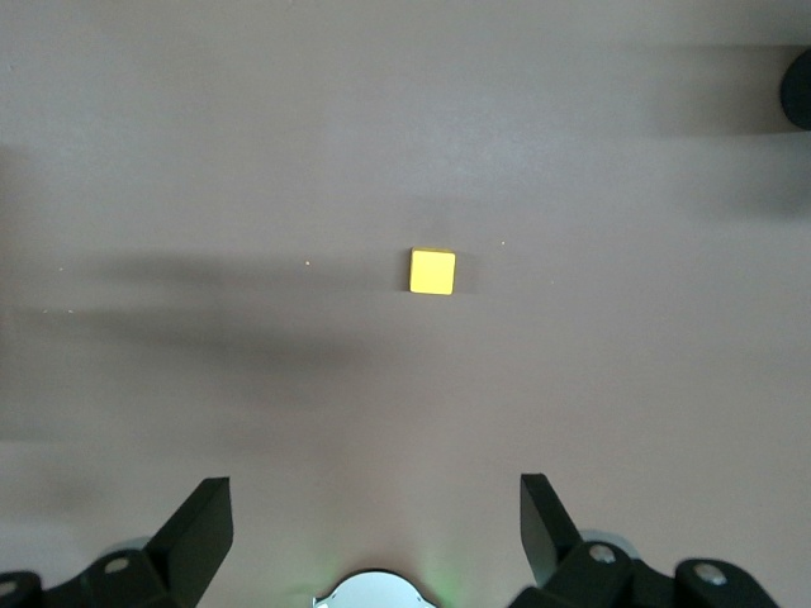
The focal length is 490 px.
From the wrist cam's viewpoint, getting the tool on the yellow block means going up.
With the gripper as reference, the yellow block sits to the right.
